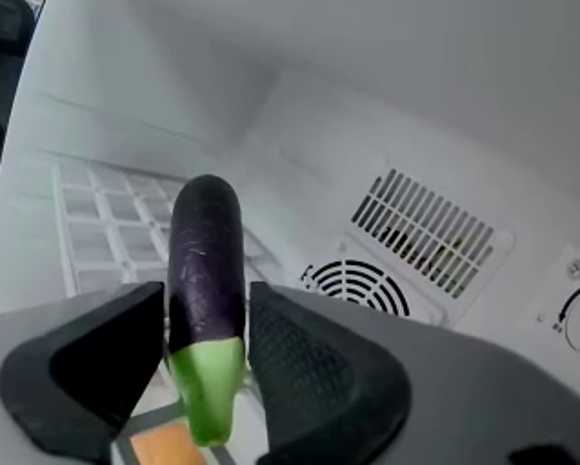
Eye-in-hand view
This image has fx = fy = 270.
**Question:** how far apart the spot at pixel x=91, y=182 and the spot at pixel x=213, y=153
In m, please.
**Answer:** ~0.119 m

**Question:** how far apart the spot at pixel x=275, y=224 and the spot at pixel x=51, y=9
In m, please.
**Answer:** ~0.230 m

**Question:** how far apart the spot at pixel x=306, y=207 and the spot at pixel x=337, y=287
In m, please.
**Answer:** ~0.064 m

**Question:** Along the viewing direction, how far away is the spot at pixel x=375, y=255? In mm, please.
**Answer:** ~194 mm

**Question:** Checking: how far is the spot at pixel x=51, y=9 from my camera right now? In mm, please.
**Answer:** ~83 mm

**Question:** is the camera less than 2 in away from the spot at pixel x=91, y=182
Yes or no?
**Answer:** no

